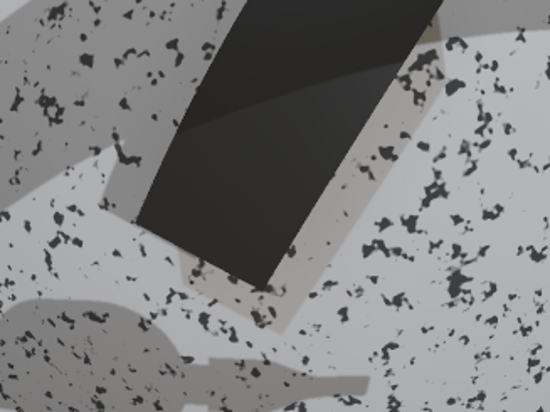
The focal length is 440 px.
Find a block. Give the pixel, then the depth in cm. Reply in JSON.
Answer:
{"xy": [296, 83], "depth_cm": 11.6}

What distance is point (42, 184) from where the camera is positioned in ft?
0.558

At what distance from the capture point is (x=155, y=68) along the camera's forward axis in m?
0.154

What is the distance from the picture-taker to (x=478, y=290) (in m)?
0.168

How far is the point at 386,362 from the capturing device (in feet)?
0.593

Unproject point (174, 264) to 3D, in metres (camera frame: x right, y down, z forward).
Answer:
(-0.041, 0.023, 0.175)

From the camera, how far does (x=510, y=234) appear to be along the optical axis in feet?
0.526

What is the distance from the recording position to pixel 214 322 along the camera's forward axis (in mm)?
181

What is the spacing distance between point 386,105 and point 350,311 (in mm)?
83

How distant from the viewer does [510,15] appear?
13.8 cm

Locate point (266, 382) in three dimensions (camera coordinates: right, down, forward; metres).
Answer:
(-0.004, 0.079, 0.188)

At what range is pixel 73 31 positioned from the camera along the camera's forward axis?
0.499 ft
